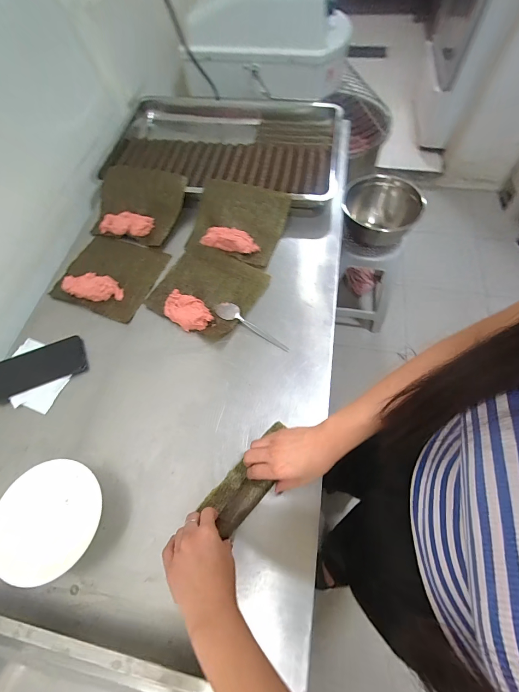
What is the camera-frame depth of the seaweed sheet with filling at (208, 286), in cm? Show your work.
Opposite edges: (168, 271), (249, 312)
Actual span parallel to the image plane ≈ 18.3 cm
Span in the image = √((249 - 168)² + (312 - 271)²) = 91 px
Focal length ≈ 300 px
Distance = focal length × actual span / span in the image = 300 × 18.3 / 91 = 60.3 cm
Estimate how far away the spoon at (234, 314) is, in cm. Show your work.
Opposite edges: (214, 311), (288, 349)
Actual span parallel to the image plane ≈ 15.8 cm
Span in the image = √((288 - 214)² + (349 - 311)²) = 83 px
Distance = focal length × actual span / span in the image = 300 × 15.8 / 83 = 57.1 cm
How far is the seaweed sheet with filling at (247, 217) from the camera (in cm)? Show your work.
Opposite edges: (197, 211), (282, 234)
Actual span parallel to the image plane ≈ 19.6 cm
Span in the image = √((282 - 197)² + (234 - 211)²) = 88 px
Distance = focal length × actual span / span in the image = 300 × 19.6 / 88 = 66.8 cm
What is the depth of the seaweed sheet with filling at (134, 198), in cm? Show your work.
Opposite edges: (100, 195), (181, 211)
Actual span parallel to the image plane ≈ 19.0 cm
Span in the image = √((181 - 100)² + (211 - 195)²) = 83 px
Distance = focal length × actual span / span in the image = 300 × 19.0 / 83 = 68.7 cm
